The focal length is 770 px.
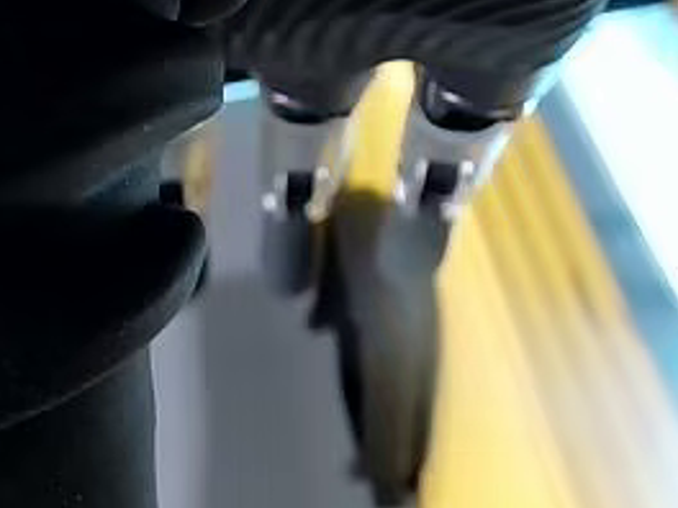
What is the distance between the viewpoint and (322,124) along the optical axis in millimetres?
166

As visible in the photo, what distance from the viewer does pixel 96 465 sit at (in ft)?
0.223

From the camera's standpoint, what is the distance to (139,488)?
75 millimetres

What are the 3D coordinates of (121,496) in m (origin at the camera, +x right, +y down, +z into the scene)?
(-0.021, 0.024, 0.072)

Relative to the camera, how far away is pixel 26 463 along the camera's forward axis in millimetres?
62

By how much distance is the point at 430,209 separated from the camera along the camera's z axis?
17.4 cm

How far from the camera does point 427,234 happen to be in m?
0.180

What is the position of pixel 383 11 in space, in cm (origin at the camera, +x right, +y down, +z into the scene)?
(0.5, -2.8, 9.9)

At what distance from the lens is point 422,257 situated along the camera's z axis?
186 millimetres

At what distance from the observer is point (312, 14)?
0.098 m

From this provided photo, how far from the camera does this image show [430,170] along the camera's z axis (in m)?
0.164

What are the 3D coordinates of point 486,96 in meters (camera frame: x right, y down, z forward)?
(0.022, -0.023, 0.130)
